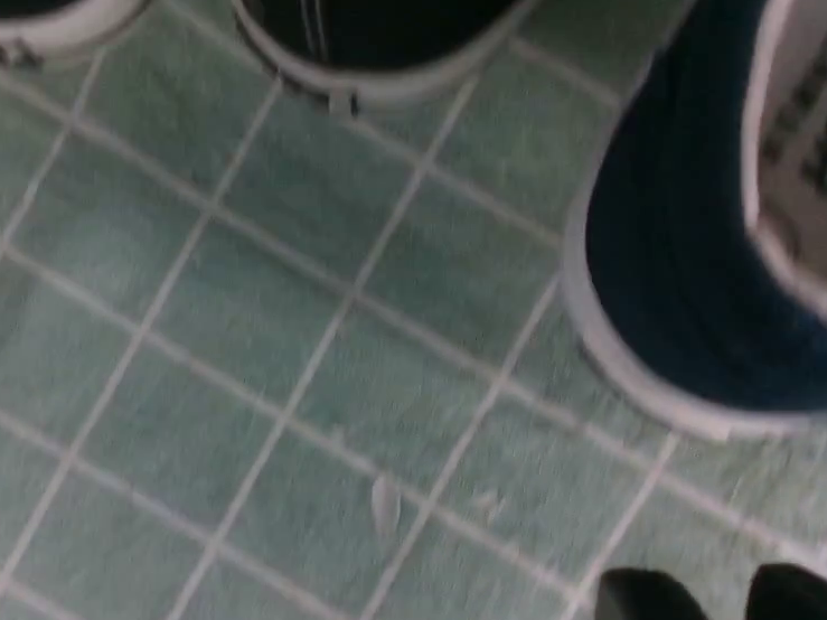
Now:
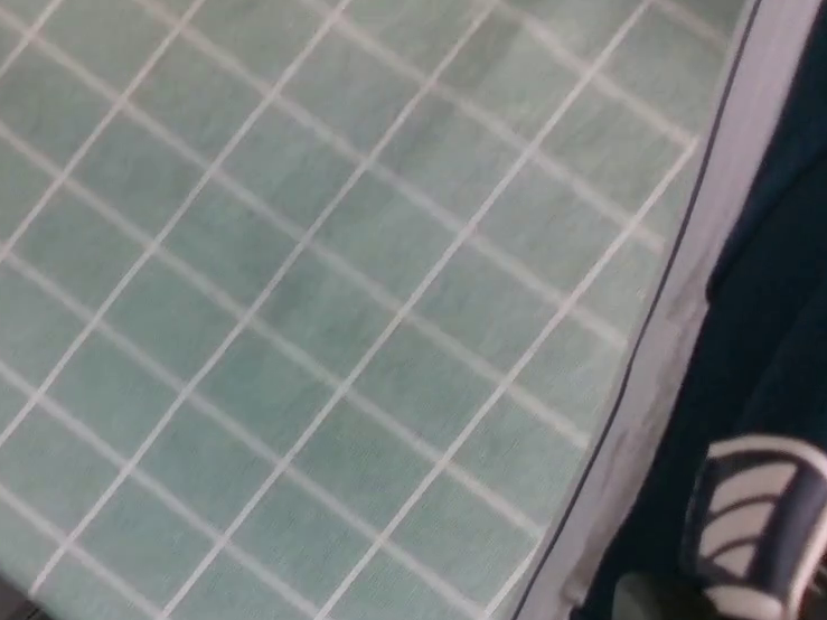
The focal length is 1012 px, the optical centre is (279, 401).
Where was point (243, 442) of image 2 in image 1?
out of view
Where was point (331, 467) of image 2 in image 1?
out of view
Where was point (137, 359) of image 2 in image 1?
out of view
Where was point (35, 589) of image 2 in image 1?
out of view
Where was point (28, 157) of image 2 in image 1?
out of view
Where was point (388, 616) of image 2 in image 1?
out of view
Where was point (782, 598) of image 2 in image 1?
on the gripper
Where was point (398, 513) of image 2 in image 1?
out of view
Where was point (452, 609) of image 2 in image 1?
out of view
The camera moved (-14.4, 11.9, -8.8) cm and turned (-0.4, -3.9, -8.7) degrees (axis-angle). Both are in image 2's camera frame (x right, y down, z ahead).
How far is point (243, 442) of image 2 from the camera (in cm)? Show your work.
Same point in image 1: out of view, so can't triangulate
Estimated depth ≈ 39.6 cm
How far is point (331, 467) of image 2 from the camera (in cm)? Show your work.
Same point in image 1: out of view, so can't triangulate
Estimated depth ≈ 39.1 cm
